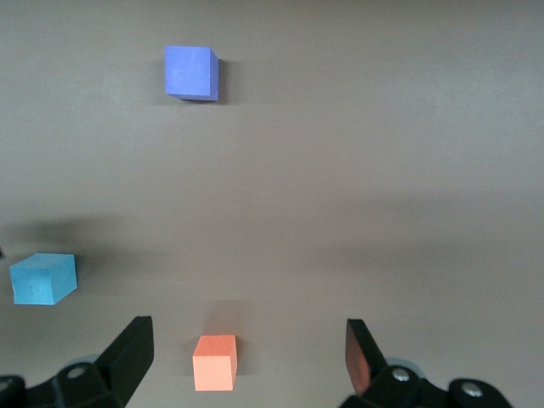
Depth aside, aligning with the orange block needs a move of 80 mm left and 219 mm down.
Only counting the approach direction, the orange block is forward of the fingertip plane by 332 mm.
